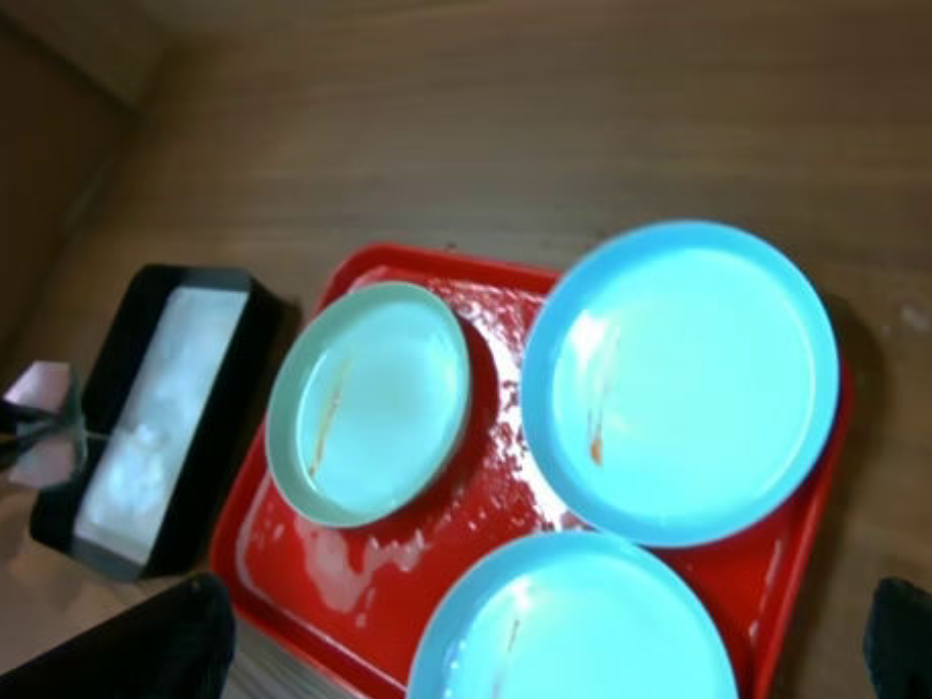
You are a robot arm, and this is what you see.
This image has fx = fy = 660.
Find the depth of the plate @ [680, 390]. 39 cm
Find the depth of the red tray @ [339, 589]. 46 cm
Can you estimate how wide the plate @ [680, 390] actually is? 18 cm
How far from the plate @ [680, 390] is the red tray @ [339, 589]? 27 cm
